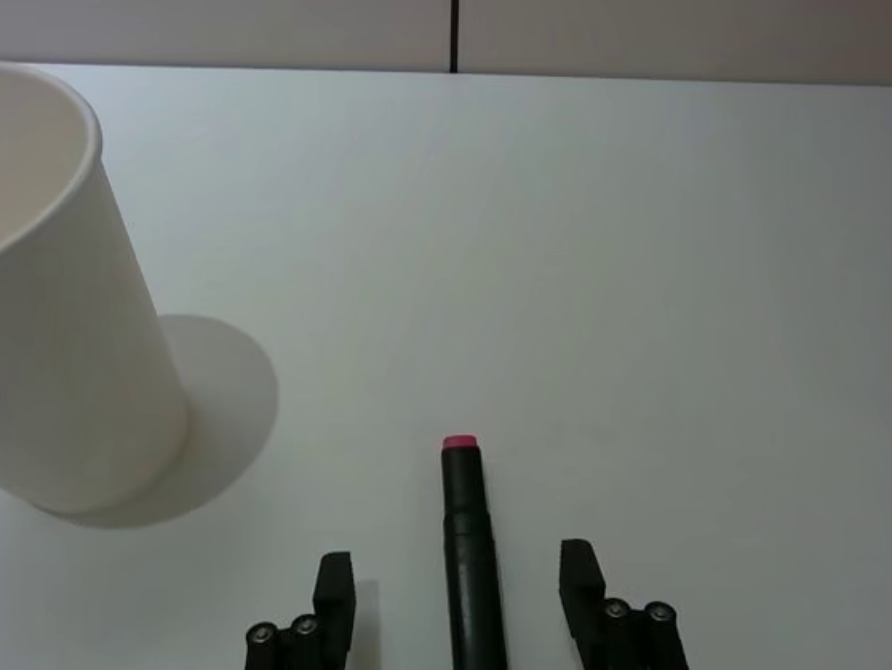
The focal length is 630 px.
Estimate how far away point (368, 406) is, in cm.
24.3
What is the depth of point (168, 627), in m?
0.196
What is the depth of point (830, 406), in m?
0.251
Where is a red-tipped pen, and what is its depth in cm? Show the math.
Location: (473, 600)
Edges: (446, 569), (497, 564)
Span in the image = √((497 − 446)² + (569 − 564)²) = 51 px
Real span ≈ 1.6 cm
Depth = focal length × real span / span in the image = 630 × 1.6 / 51 = 19.8 cm
